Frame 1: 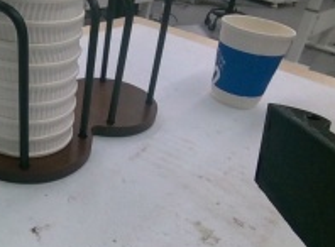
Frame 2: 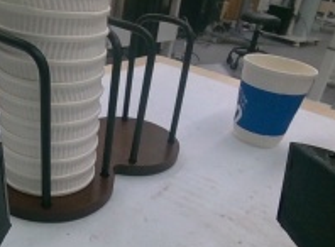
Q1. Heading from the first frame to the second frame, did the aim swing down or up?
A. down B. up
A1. B.

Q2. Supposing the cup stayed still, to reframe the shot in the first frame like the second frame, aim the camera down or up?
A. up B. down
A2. A.

